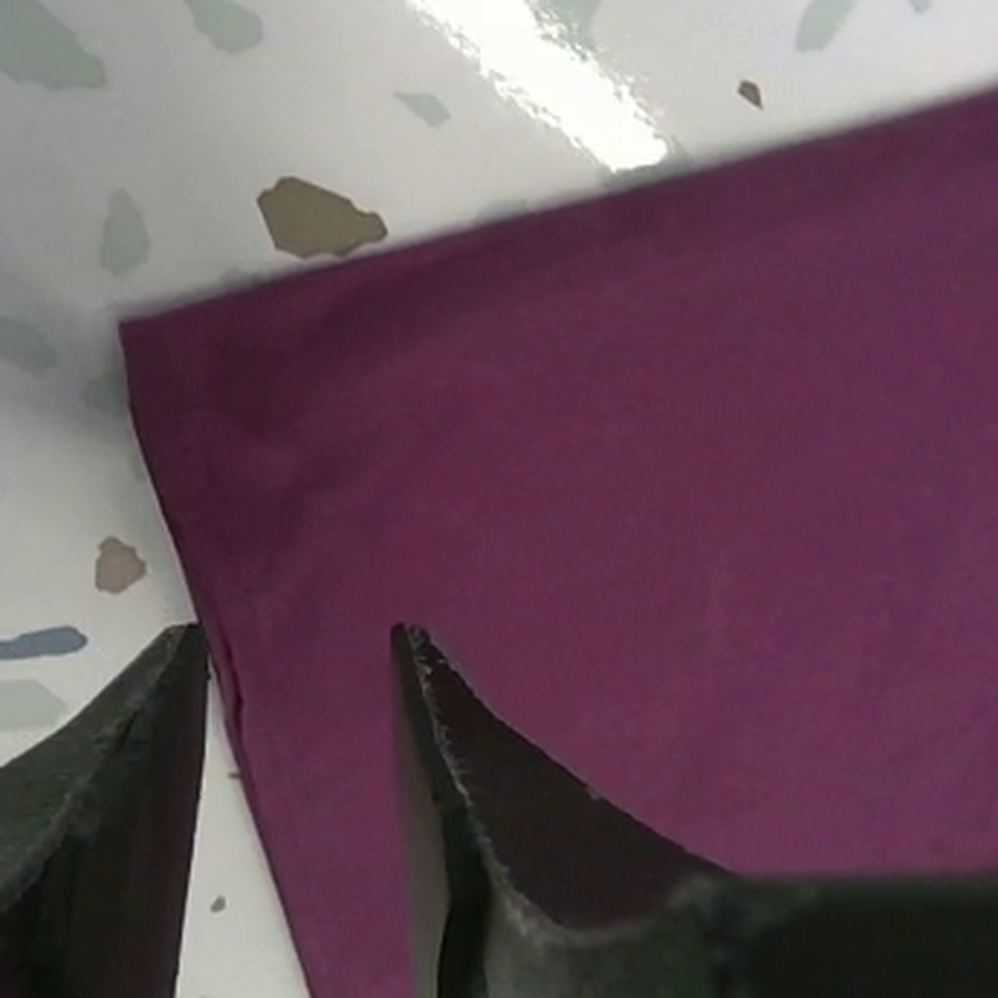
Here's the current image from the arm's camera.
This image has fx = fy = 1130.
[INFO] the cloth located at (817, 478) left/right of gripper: Right
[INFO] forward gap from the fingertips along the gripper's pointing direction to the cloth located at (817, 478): 59 mm
